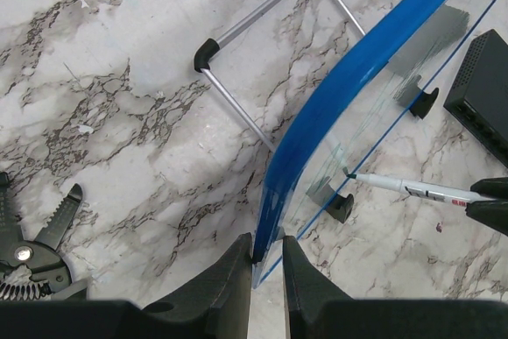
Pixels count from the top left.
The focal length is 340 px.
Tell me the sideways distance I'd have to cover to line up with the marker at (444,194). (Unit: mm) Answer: right 107 mm
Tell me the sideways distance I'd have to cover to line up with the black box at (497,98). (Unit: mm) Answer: right 229 mm
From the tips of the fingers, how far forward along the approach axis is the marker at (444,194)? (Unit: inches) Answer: 2.3 in
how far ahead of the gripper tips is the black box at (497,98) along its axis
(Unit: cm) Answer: 22.5 cm
